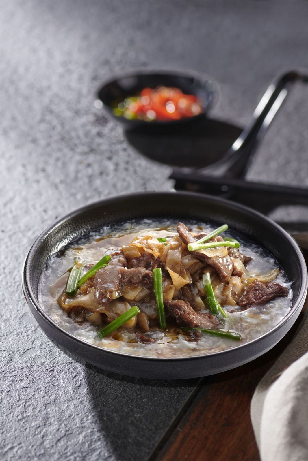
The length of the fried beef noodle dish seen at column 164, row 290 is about 189 mm.
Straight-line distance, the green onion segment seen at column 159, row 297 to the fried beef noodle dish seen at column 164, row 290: 9 mm.
